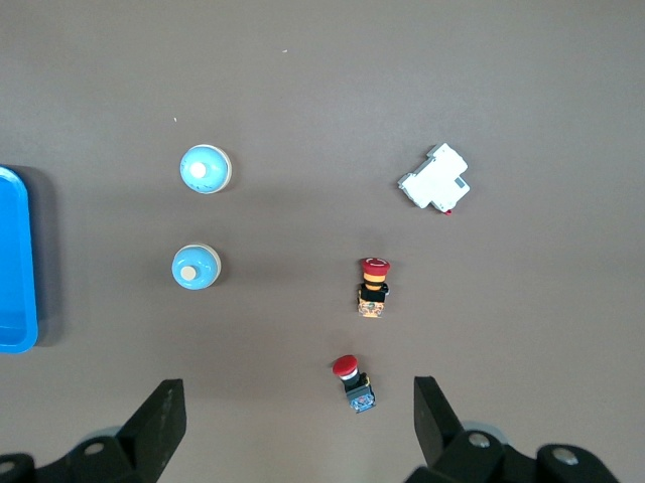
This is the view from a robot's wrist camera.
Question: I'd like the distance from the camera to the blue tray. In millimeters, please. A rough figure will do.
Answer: Somewhere near 562 millimetres.

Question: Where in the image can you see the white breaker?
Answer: (436, 178)

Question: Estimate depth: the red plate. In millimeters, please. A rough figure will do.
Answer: This photo doesn't show any red plate.

